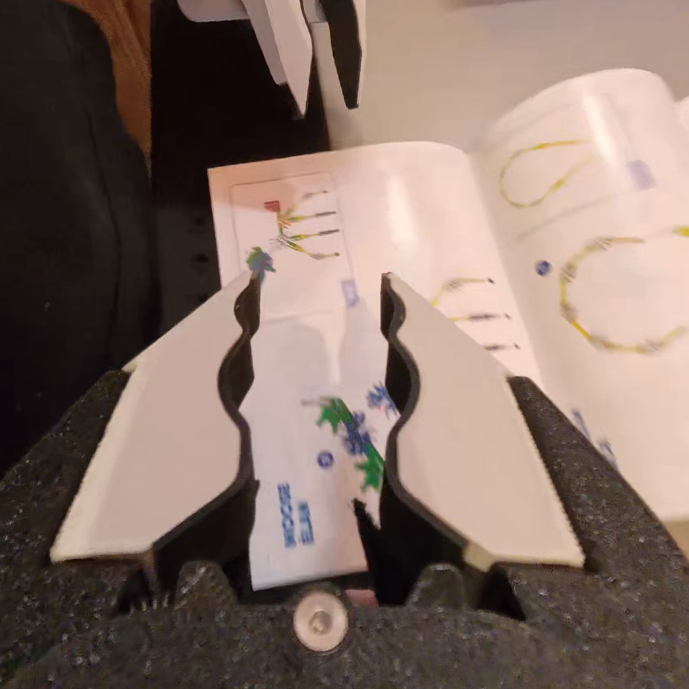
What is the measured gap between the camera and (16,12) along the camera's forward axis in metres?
0.159

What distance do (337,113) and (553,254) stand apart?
5.79 inches

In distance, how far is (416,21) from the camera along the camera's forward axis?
0.928ft

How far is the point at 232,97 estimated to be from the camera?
0.250 metres

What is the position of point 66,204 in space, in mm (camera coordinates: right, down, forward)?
(-104, -52, 164)

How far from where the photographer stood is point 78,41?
7.44 inches

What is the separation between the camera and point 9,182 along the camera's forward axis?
0.486ft

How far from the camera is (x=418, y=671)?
49 millimetres

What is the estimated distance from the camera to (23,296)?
5.89 inches

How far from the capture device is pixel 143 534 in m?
0.064

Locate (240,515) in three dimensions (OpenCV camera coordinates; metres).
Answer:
(-0.017, 0.027, 0.072)

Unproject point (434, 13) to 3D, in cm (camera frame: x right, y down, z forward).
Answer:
(5.5, -20.8, 28.4)

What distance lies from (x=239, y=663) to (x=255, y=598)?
14.9 centimetres

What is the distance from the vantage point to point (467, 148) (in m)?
0.256
